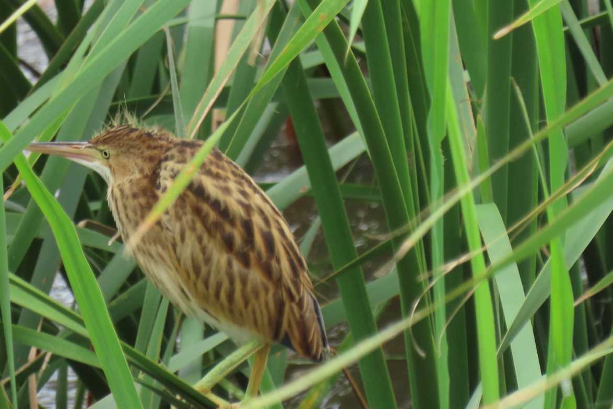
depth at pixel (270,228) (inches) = 51
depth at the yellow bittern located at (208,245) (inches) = 51
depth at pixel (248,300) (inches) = 51
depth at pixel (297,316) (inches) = 51
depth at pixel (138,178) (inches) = 54
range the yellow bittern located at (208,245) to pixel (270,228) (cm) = 4
